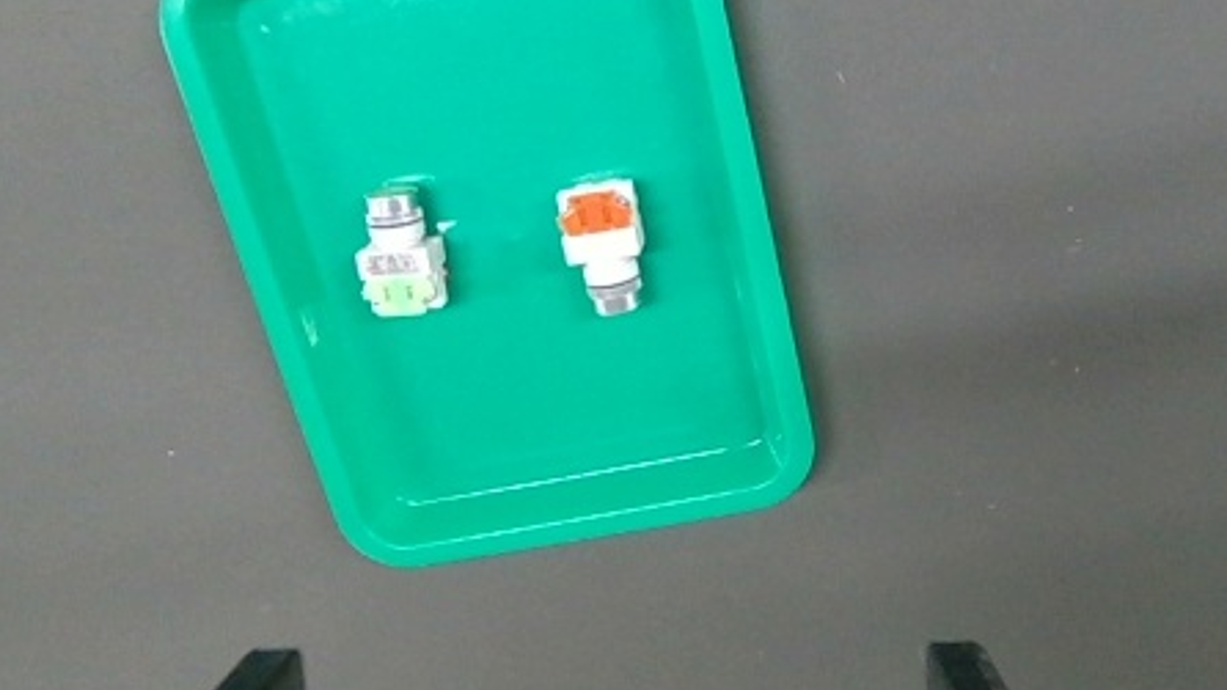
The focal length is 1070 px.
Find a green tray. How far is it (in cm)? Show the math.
Location: (493, 42)
Endpoints: (251, 285), (755, 159)
Size in the image = sqrt((755 - 251)**2 + (285 - 159)**2) = 520 px
Real size ~ 26.2 cm
Depth = focal length * real size / size in the image = 1070 * 26.2 / 520 = 53.9 cm
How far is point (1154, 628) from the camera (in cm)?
60.3
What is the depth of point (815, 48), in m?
0.51
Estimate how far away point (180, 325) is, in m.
0.58
